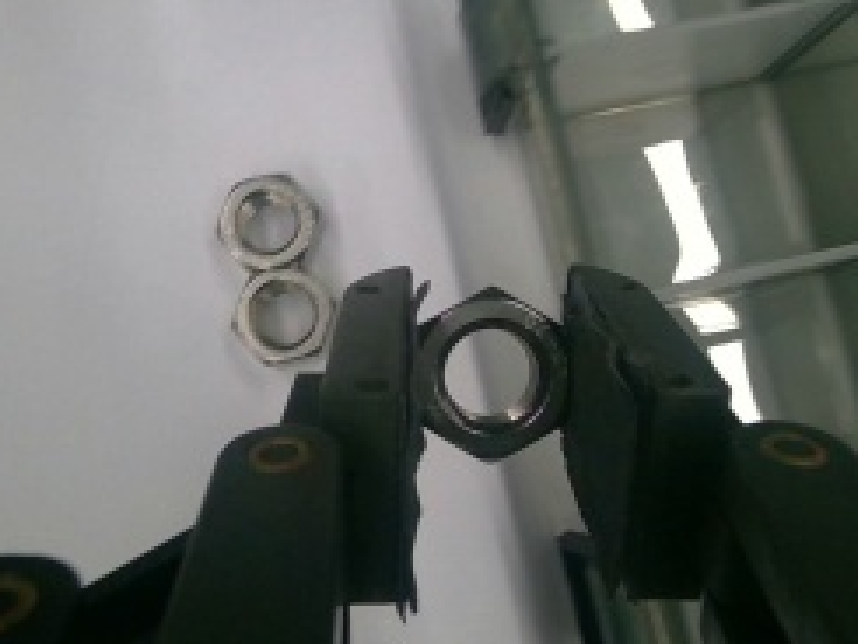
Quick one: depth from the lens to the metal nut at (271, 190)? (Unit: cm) 17.2 cm
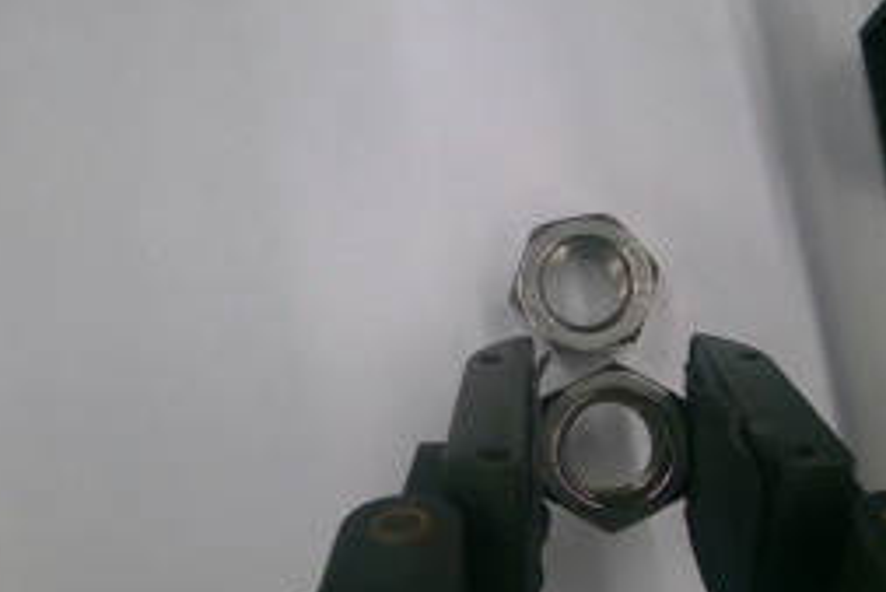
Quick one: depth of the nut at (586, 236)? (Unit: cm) 9.7 cm
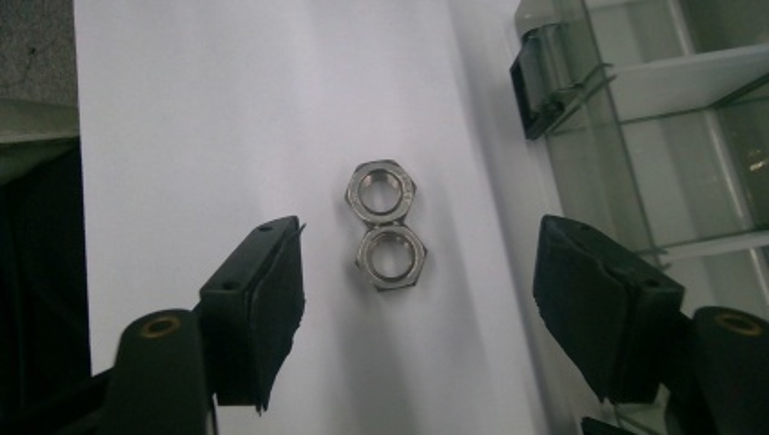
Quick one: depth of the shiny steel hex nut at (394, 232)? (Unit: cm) 12.7 cm
